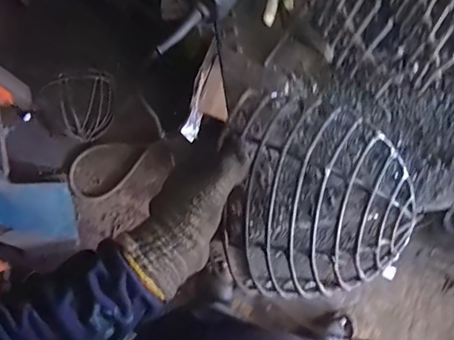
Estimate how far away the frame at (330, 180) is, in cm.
41.0
